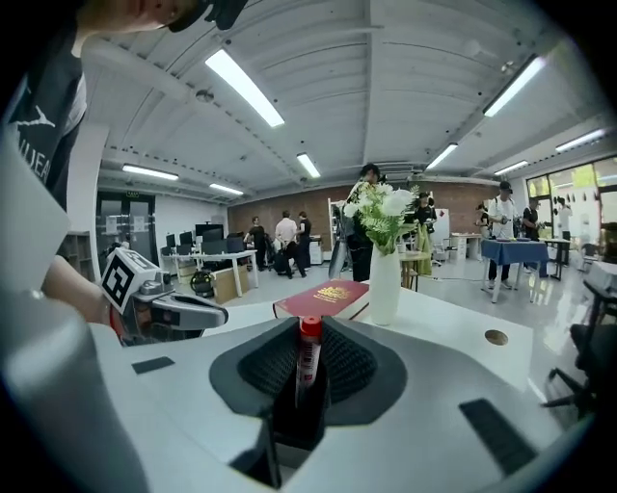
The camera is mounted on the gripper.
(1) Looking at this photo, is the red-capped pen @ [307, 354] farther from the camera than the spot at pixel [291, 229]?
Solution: nope
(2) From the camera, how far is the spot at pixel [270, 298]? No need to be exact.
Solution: 229 centimeters.
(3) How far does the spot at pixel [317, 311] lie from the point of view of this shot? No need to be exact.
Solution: About 32 centimeters.
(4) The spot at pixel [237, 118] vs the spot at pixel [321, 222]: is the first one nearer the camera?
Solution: yep
